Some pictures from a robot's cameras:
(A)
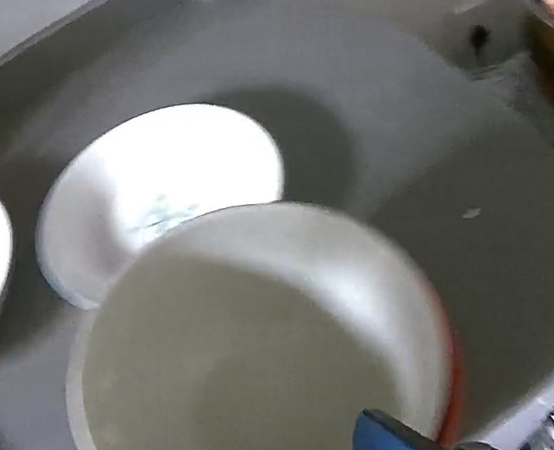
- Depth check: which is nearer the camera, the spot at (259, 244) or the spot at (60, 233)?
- The spot at (259, 244)
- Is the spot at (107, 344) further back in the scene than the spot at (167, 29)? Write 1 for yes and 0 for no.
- 0
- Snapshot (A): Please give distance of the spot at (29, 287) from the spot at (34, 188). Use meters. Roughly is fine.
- About 0.10m
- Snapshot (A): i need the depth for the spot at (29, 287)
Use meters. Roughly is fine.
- About 0.40m
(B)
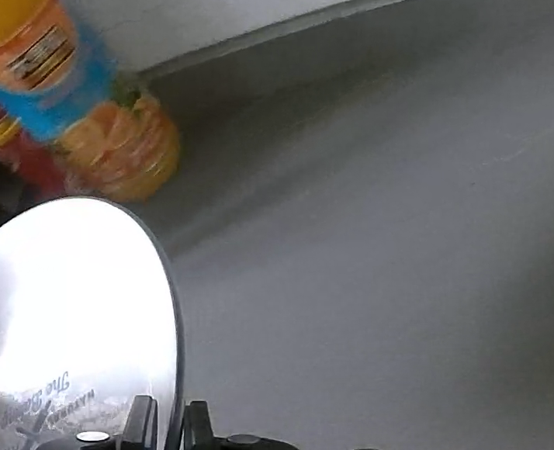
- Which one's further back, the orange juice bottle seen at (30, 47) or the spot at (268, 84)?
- The spot at (268, 84)
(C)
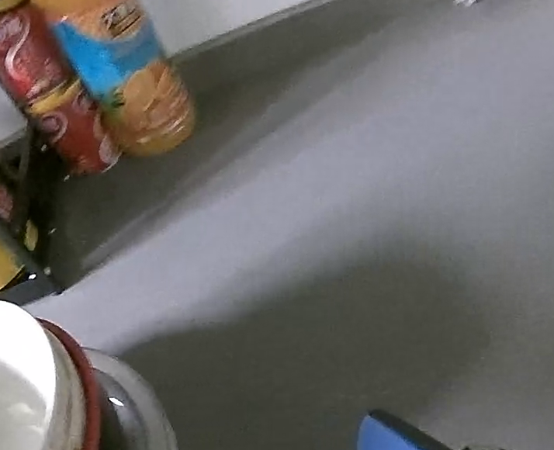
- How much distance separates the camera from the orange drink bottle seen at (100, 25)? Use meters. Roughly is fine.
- About 0.44m
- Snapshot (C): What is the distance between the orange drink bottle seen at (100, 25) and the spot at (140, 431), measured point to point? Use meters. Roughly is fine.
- About 0.33m
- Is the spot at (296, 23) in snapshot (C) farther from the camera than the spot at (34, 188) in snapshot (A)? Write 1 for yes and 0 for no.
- 1
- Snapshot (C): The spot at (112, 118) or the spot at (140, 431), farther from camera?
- The spot at (112, 118)
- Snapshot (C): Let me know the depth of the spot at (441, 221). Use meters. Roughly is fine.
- About 0.39m
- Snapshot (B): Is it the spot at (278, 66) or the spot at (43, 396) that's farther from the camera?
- The spot at (278, 66)
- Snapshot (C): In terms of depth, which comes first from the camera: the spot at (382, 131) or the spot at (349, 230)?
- The spot at (349, 230)
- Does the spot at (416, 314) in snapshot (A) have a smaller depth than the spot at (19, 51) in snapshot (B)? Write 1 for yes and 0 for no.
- 1
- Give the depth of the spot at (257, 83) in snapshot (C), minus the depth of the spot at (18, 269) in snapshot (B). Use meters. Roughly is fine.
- 0.39m
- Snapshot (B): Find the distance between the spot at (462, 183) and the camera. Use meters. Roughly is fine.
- About 0.33m
